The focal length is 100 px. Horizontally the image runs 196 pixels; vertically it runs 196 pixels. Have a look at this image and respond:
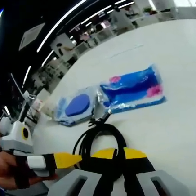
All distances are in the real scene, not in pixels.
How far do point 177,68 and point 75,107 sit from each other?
0.30 meters

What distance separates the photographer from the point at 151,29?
1.469 feet

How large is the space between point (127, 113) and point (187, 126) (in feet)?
0.36

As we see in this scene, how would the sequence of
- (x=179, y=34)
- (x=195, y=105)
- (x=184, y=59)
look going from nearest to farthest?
(x=195, y=105) < (x=184, y=59) < (x=179, y=34)

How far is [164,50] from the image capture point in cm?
22.6

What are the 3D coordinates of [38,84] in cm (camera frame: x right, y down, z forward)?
(-322.3, -72.9, 437.6)

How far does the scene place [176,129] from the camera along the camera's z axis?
9.4cm

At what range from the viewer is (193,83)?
0.356 ft

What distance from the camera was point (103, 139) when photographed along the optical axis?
6.61 inches

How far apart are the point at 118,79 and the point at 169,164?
0.22 m

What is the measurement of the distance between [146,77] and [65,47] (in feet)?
11.01

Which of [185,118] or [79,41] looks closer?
[185,118]

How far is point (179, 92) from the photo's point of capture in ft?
0.40

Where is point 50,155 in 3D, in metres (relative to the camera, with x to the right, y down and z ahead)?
(-0.081, 0.086, 0.117)

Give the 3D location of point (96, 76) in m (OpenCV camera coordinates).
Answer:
(-0.006, -0.084, 0.370)

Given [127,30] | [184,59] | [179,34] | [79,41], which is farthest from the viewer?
[79,41]

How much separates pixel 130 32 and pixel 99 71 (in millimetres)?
607

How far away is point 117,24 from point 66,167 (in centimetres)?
292.8

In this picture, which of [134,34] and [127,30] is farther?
[127,30]

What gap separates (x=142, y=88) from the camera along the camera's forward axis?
174 millimetres

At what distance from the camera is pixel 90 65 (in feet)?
1.76

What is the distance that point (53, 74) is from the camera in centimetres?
445.7
